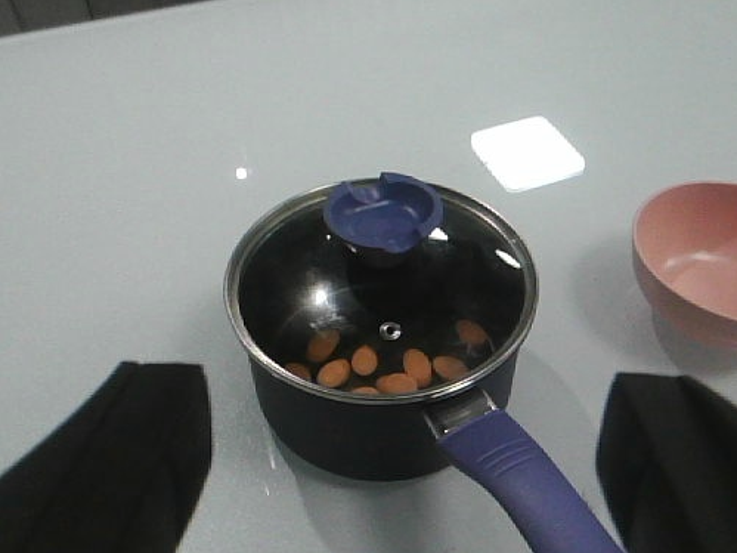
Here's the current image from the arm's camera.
the spot at pixel <58, 444> camera depth = 8.8 centimeters
range to the spot at pixel <496, 151> = 62.7 centimeters
the spot at pixel <141, 510> depth (from camera) = 8.3 centimeters
